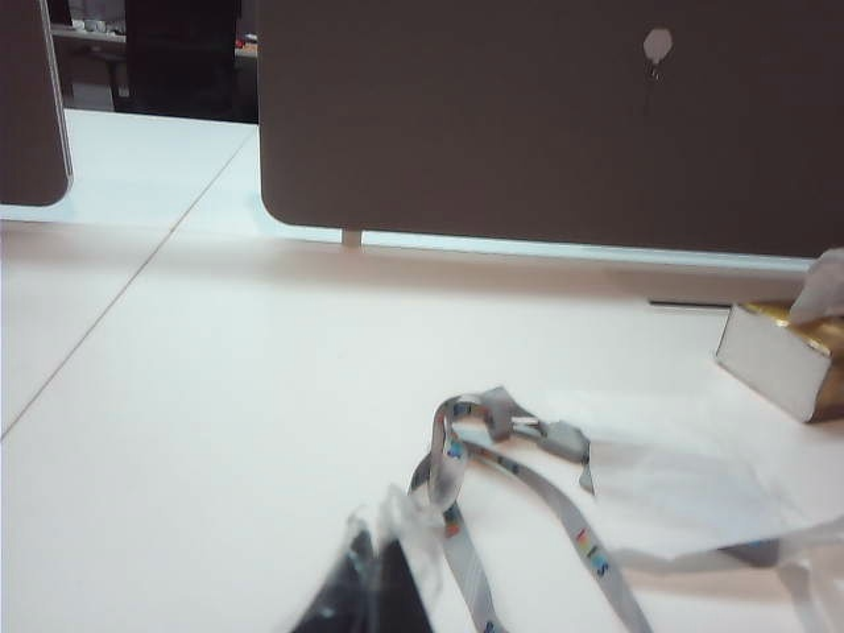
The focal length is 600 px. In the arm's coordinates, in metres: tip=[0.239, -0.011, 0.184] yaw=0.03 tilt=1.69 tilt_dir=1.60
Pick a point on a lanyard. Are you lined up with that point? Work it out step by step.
Lanyard: pixel (572, 518)
Spot straight below the gripper: below the picture
Offset right in the picture ≈ 0.096 m
Offset up in the picture ≈ 0.187 m
Picture right, in the arm's axes = (cos(yaw), sin(yaw)) = (cos(0.03), sin(0.03)) = (1.000, 0.030)
Picture up, in the arm's axes = (-sin(yaw), cos(yaw)) = (-0.030, 1.000)
Move = offset right * picture right + offset up * picture up = 0.096 * (1.000, 0.030) + 0.187 * (-0.030, 1.000) = (0.090, 0.190) m
Goal = tip + move = (0.239, -0.011) + (0.090, 0.190) = (0.329, 0.179) m
Length of the move = sqrt(0.090^2 + 0.190^2) = 0.210 m
Lined up (within 0.02 m)? 0.210 >= 0.02, so no
